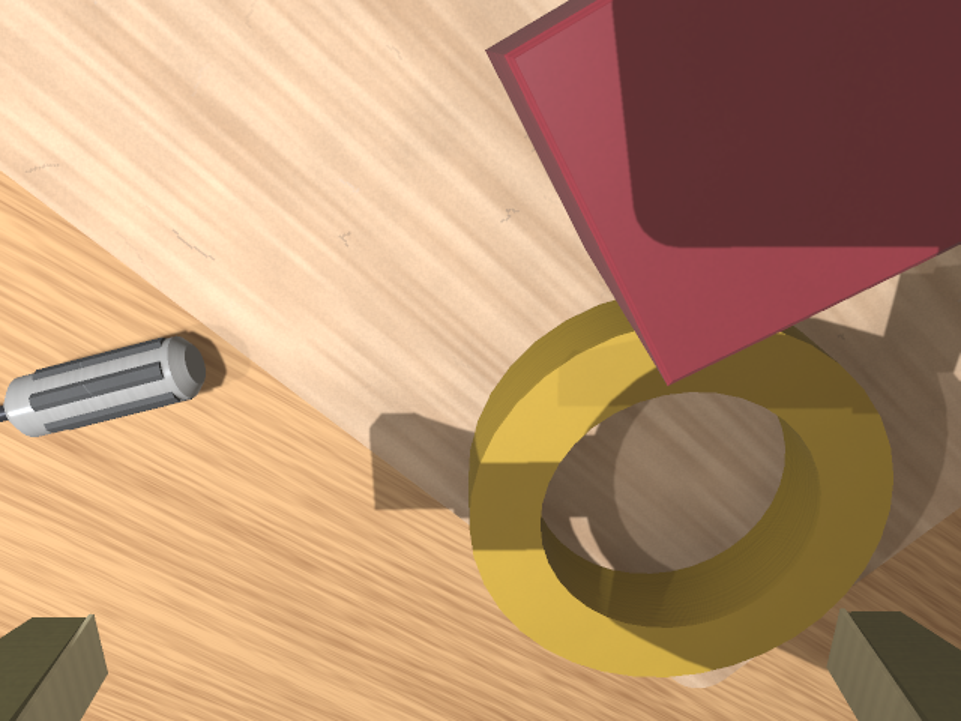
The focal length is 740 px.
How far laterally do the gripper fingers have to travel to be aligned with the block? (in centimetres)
4 cm right

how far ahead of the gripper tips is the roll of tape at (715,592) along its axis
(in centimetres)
approximately 9 cm

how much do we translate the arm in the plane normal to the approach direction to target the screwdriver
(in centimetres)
9 cm left, 0 cm up

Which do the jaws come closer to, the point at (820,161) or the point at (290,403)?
the point at (820,161)

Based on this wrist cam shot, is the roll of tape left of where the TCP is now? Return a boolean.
false

